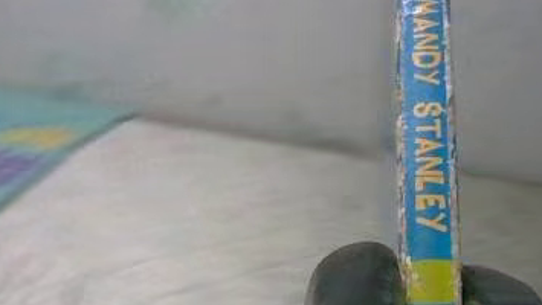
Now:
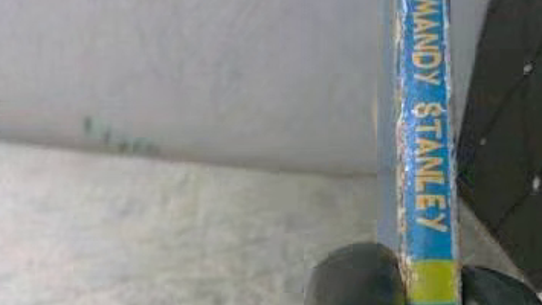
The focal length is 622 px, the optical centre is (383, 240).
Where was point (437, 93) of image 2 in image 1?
moved
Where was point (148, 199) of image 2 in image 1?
[368, 196]
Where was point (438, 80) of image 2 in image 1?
moved
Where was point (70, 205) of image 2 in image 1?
[304, 198]
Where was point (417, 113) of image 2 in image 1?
moved
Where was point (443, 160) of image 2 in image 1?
moved
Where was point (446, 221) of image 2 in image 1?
moved
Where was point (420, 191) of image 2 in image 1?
moved
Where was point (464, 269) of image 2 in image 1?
on the gripper
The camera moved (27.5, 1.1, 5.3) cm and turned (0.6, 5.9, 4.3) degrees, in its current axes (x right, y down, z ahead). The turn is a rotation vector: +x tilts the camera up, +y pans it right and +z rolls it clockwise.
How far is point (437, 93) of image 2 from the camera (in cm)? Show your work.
Match in image 1: it moved, so can't triangulate
Depth by eye ≈ 9.8 cm
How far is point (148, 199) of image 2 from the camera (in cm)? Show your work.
Match in image 1: (368, 196)
Lens distortion: small
Without the rotation = (368, 196) rotated by (-0.6, -5.9, -4.3) degrees = (301, 206)
Parallax in x = 301 - 148 = 153 px
Pixels from centre = 301 - 383 = -82 px
Depth = (focal length * move right - pixels from centre * move ahead) / parallax = (622 * 27.5 - (-82) * 5.3) / 153 = (17105 - (-434.6)) / 153 = 17539.6 / 153 = 114.6 cm
